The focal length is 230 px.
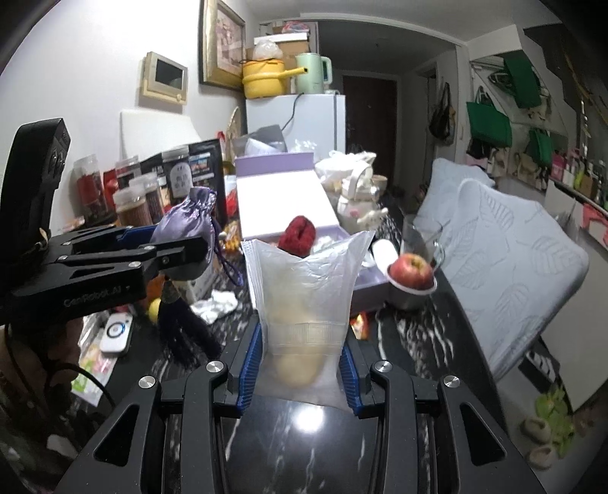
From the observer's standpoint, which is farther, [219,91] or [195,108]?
[219,91]

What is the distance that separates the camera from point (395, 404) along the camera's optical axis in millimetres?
54

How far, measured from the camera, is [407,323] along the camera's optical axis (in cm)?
35.0

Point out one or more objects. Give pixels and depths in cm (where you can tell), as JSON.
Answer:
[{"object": "open box", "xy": [304, 213]}, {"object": "plastic bag", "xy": [304, 300], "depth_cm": 9.8}, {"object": "apple", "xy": [412, 272], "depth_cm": 33.9}]

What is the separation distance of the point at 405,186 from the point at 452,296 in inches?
138.75

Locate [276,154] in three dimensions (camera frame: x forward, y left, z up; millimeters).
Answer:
(598, 62, 287)

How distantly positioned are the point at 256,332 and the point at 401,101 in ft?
13.682

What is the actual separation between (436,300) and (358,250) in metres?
0.384

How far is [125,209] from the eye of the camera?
0.961ft

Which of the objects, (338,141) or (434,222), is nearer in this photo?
(434,222)

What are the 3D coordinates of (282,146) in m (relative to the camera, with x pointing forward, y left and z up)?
(0.715, 0.055, 0.377)

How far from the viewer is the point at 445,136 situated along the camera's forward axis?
168.3 cm

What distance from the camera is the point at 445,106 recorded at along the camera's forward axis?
62.16 inches

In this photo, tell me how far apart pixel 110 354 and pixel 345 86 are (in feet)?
13.636

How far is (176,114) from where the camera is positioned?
0.605 m

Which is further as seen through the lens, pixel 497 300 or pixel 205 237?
pixel 497 300

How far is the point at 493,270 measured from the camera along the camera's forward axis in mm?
414

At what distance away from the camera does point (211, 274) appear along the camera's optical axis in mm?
454
